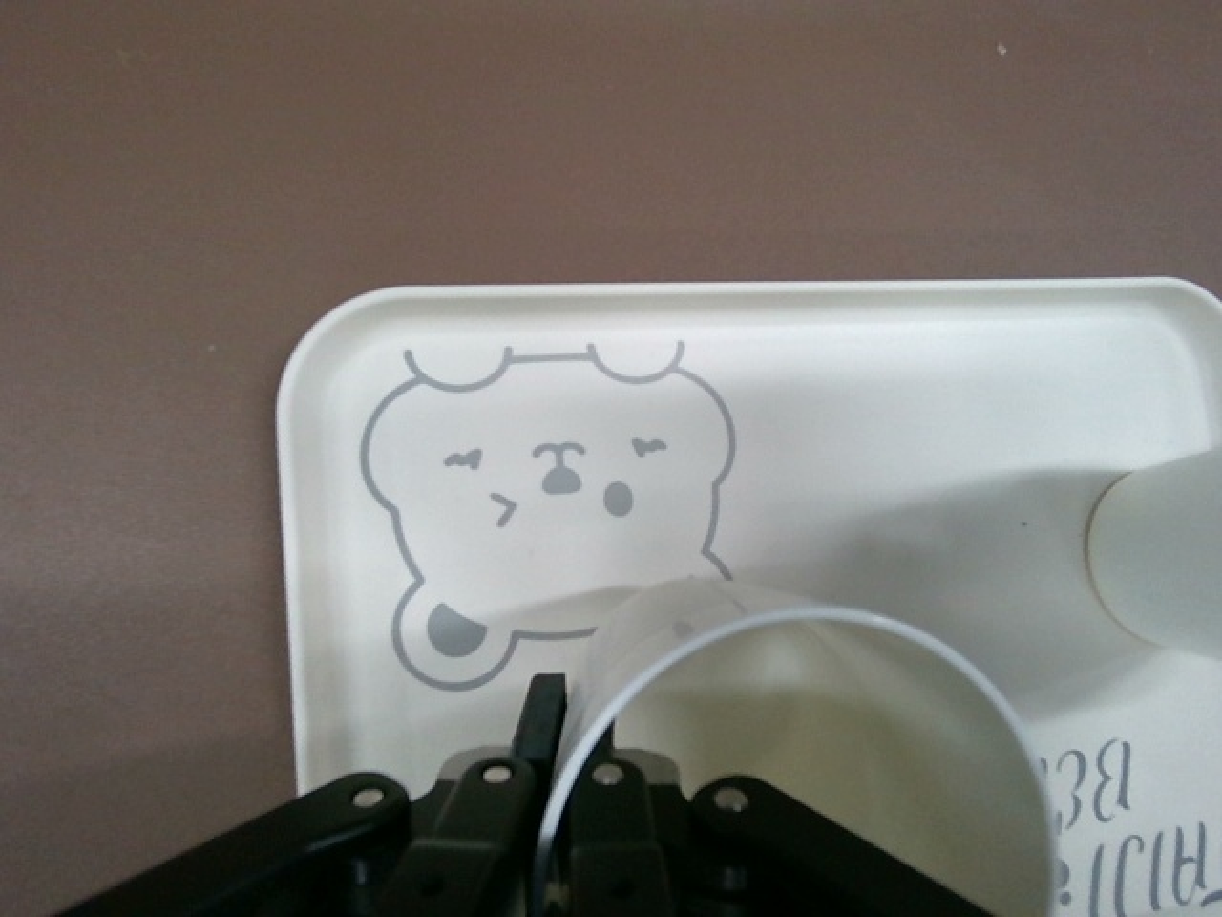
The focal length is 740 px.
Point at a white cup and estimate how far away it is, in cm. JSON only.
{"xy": [1156, 526], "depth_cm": 20.9}
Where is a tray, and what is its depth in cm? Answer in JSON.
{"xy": [902, 449], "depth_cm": 22.4}
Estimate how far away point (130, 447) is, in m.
0.18
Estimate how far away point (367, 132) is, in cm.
20.4
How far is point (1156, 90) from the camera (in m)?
0.27
